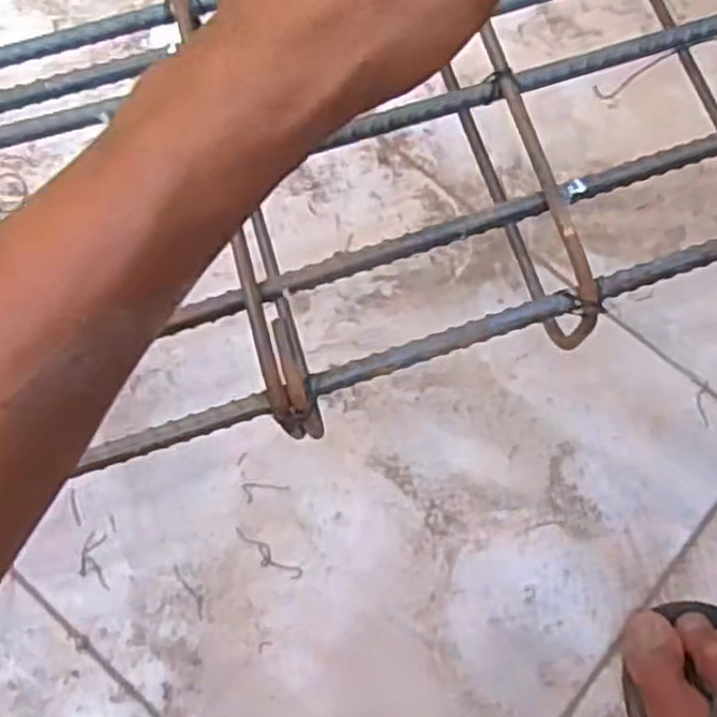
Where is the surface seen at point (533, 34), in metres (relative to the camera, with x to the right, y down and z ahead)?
(0.144, -0.264, 0.664)

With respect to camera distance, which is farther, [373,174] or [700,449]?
[373,174]

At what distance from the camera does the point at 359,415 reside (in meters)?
0.584

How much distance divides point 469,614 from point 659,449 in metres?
0.174

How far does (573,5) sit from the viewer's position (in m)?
0.664

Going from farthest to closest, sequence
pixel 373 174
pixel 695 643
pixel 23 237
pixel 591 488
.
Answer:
pixel 373 174, pixel 591 488, pixel 695 643, pixel 23 237

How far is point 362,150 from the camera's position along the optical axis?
25.19 inches

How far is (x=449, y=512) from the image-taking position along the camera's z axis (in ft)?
1.857

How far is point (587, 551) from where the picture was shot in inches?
21.83

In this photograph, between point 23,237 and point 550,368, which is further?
point 550,368

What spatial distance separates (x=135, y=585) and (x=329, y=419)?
0.168 m

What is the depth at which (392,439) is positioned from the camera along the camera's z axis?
57.9cm

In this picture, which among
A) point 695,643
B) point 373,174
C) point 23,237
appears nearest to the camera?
point 23,237

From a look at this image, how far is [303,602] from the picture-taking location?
1.813ft

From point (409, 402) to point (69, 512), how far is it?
0.243 meters

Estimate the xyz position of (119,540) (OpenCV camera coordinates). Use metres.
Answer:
(-0.159, 0.122, 0.568)

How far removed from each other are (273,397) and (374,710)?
0.257 meters

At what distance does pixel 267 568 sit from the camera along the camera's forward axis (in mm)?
559

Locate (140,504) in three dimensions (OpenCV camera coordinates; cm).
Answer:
(-14.6, 9.8, 57.2)

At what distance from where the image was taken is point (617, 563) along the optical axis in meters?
0.551

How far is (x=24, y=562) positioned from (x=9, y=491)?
38.3cm

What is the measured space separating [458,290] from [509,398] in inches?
3.45
